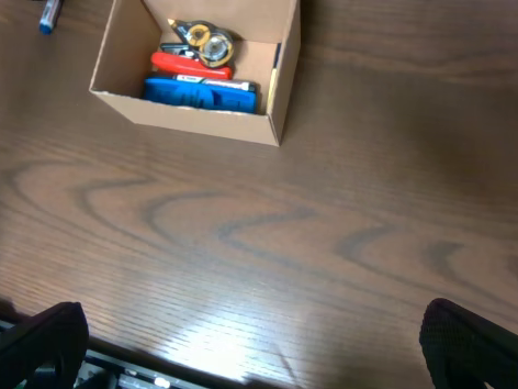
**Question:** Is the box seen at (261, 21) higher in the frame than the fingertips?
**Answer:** Yes.

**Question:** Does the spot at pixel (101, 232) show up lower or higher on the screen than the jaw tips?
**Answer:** Higher.

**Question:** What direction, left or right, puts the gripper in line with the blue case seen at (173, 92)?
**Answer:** Left.

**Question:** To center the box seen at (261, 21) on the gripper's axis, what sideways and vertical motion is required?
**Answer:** Right by 1.0 cm and up by 8.5 cm.

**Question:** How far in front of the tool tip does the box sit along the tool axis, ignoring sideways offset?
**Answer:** Approx. 38.3 cm.

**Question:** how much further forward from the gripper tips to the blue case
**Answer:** Approx. 36.5 cm.

